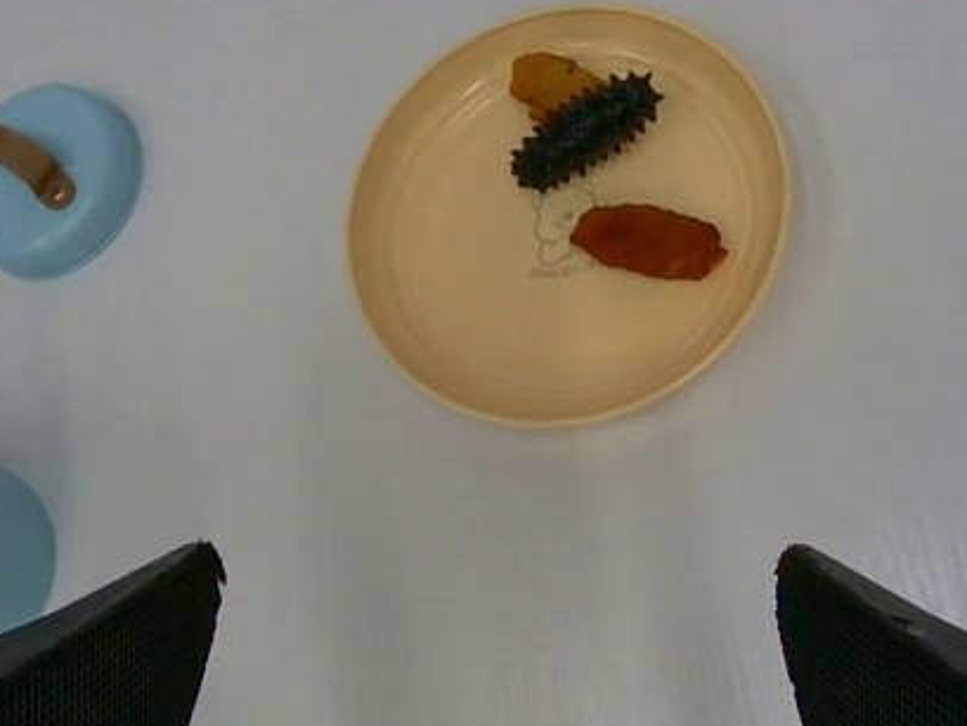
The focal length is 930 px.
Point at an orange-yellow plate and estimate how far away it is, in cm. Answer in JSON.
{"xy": [466, 363], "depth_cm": 42.6}
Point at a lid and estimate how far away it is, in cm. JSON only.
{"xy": [46, 178], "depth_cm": 48.0}
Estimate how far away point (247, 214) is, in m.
0.48
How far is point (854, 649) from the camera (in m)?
0.12
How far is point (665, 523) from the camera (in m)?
0.39
